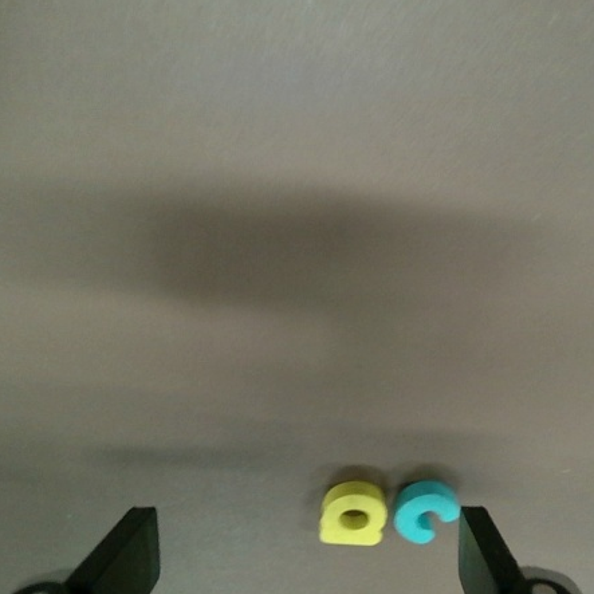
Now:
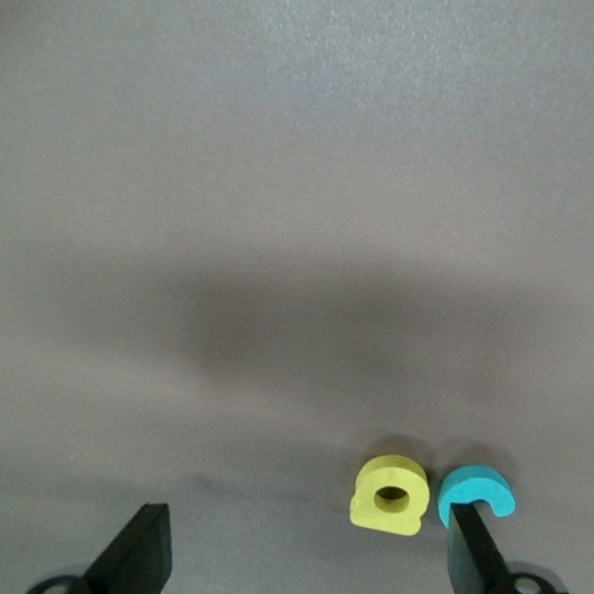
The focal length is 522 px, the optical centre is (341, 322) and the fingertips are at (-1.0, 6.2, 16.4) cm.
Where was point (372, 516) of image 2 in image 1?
[337, 534]
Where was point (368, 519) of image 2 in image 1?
[334, 537]
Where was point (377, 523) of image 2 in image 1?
[342, 539]
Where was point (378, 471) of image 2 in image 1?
[341, 498]
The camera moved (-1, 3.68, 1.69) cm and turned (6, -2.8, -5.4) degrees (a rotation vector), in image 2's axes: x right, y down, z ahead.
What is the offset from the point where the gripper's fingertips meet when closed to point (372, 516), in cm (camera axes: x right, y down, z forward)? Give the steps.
In image 1: (337, 534)
Lens distortion: small
Without the rotation = (337, 534) rotated by (-6, 2.8, 5.4) degrees = (339, 600)
Disparity in y = 600 - 516 = 84 px
Pixels from centre = 600 - 322 = 278 px
Depth = (focal length * move down - pixels from centre * move ahead) / disparity = (522 * 3.68 - 278 * 1.69) / 84 = (1920.96 - 469.82) / 84 = 1451.14 / 84 = 17.3 cm
Right of the camera = (x - centre x) * depth / focal length = (372 - 341) * 17.3 / 522 = 1.0 cm
Down from the camera = (y - centre y) * depth / focal length = (516 - 322) * 17.3 / 522 = 6.4 cm
From the fingertips = (right, down, depth) - fingertips = (1.0, 6.4, 17.3) - (-1.0, 6.2, 16.4) = (2.0, 0.2, 0.9) cm
Would the fingertips close on that exact spot? maybe
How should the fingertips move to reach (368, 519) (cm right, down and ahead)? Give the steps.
In image 1: (334, 537)
Lens distortion: small
Without the rotation = (334, 537) rotated by (-6, 2.8, 5.4) degrees = (336, 603)
Disparity in y = 603 - 519 = 84 px
Pixels from centre = 603 - 322 = 281 px
Depth = (focal length * move down - pixels from centre * move ahead) / disparity = (522 * 3.68 - 281 * 1.69) / 84 = (1920.96 - 474.89) / 84 = 1446.07 / 84 = 17.2 cm
Right of the camera = (x - centre x) * depth / focal length = (368 - 341) * 17.2 / 522 = 0.9 cm
Down from the camera = (y - centre y) * depth / focal length = (519 - 322) * 17.2 / 522 = 6.5 cm
From the fingertips = (right, down, depth) - fingertips = (0.9, 6.5, 17.2) - (-1.0, 6.2, 16.4) = (1.9, 0.3, 0.8) cm
Would the fingertips close on that exact spot? maybe
